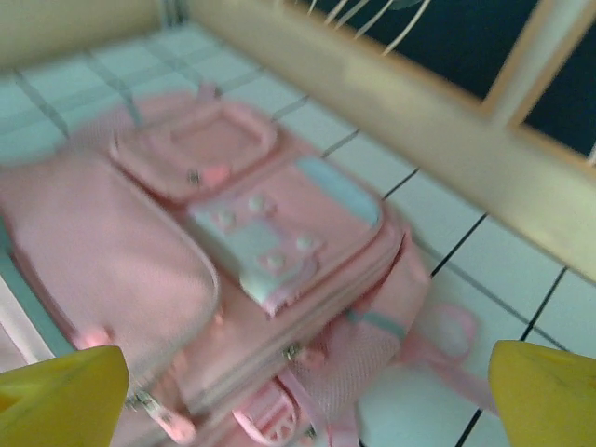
Give the depth of the spot at pixel 396,275 relative to the camera. Answer in inches. Just the number.
Answer:
12.6
What distance separates the spot at pixel 391,205 from the camera in inches? Just the number.
Answer:
17.2
What's the distance to the spot at pixel 397,373 from the camera position in inches? Just the number.
Answer:
12.5
How far off is the spot at pixel 290,326 from whoever took this picture in inches? Just the number.
Answer:
10.2
What's the as-the-crow-flies distance from the spot at pixel 396,275 to the spot at pixel 285,126 in inches? Just the number.
Answer:
11.1
